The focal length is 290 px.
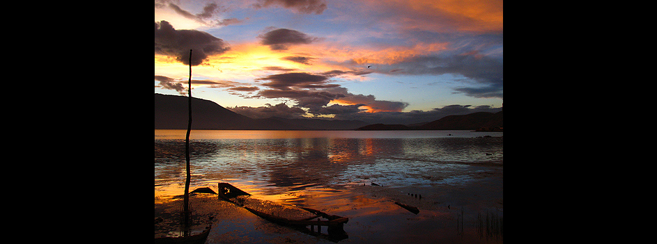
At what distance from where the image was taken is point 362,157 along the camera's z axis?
30.4 meters

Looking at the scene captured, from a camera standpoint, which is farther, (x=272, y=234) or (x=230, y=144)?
(x=230, y=144)

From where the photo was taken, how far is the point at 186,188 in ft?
27.8

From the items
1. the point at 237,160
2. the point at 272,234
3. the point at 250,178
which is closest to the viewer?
the point at 272,234

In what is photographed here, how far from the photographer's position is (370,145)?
5084 cm

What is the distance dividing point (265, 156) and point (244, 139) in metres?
50.0

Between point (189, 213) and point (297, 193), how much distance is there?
489 cm

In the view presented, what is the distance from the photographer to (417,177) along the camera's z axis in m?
17.5

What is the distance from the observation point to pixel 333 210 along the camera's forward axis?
9962 millimetres

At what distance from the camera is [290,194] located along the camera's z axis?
12.8 metres

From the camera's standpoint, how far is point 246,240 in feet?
23.5

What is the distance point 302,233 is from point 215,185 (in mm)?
9410

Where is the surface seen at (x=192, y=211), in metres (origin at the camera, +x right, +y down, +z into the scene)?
(-4.38, 2.90, 9.42)

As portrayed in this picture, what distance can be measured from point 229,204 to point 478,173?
15643 mm

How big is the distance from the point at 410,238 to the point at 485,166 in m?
17.7

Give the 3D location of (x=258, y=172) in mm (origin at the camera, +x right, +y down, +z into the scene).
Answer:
(-4703, 3406, 19519)

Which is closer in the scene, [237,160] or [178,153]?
[237,160]

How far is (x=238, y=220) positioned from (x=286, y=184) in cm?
650

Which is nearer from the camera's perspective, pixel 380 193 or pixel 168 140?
pixel 380 193

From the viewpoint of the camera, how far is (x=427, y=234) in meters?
7.85

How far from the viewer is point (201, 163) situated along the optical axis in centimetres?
2525

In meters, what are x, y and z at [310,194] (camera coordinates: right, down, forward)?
(-0.79, 3.17, 12.75)

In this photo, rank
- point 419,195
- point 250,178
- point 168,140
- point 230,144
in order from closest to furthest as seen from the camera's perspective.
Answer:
point 419,195, point 250,178, point 230,144, point 168,140
